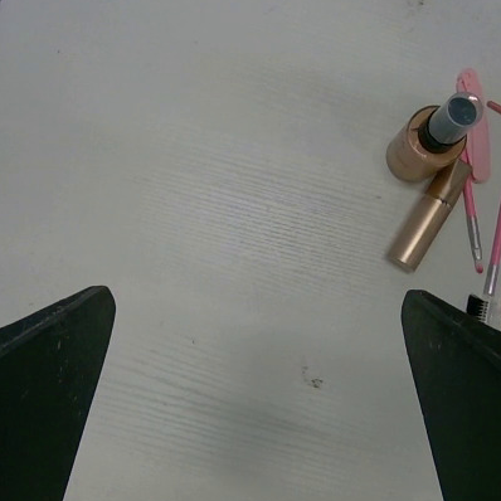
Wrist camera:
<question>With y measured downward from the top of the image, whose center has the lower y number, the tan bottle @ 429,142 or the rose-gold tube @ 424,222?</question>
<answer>The tan bottle</answer>
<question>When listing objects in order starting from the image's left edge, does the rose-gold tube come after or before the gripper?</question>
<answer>After</answer>
